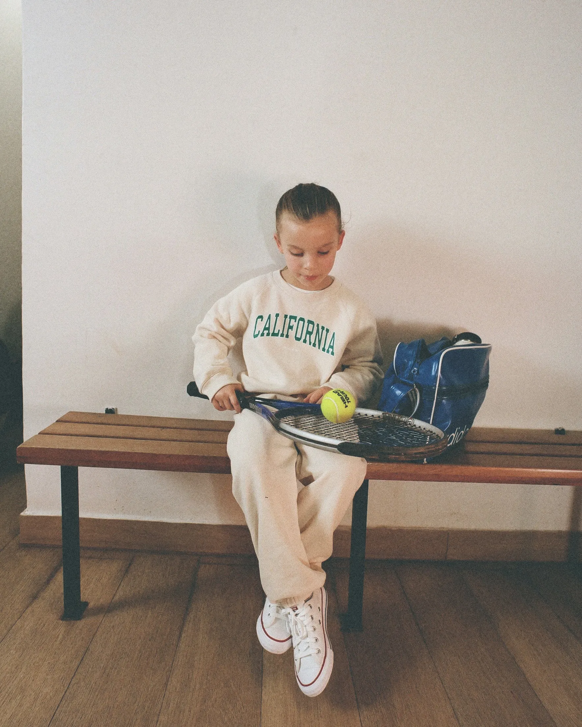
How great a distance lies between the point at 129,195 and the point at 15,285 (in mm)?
1525

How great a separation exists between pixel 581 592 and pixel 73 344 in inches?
77.2

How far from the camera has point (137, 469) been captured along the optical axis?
1.43 meters

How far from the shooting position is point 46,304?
5.46 ft

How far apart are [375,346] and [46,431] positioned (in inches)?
41.5

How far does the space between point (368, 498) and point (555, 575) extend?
724 millimetres

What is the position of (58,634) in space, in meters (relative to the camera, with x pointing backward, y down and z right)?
(-1.33, 0.75, -0.64)

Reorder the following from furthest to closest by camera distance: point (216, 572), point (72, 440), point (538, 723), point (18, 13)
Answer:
point (18, 13) > point (216, 572) > point (72, 440) > point (538, 723)

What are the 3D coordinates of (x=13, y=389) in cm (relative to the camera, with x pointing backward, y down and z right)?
(-239, 13, -137)

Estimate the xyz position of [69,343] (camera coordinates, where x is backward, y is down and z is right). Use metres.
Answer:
(-1.69, -0.07, -0.77)

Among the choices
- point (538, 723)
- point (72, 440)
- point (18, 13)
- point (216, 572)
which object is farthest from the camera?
point (18, 13)

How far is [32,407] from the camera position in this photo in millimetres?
1719

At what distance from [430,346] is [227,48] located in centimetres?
113

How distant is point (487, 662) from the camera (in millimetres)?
1324

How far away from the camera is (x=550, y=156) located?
5.26 feet

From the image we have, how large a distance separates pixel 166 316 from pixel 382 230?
0.79m

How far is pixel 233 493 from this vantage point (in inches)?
52.3

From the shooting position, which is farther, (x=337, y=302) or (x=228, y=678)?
(x=337, y=302)

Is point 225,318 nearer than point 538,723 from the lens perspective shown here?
No

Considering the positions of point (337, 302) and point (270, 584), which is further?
point (337, 302)

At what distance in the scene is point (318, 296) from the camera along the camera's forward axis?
1515mm

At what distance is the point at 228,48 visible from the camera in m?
1.51

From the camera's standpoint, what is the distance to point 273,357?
150 centimetres
